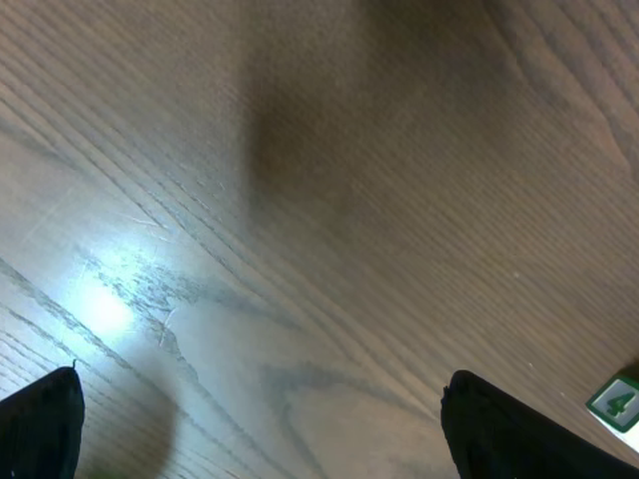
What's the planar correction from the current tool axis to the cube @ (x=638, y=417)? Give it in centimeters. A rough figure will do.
right 21 / down 12
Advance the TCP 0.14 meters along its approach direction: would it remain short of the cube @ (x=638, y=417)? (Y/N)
N
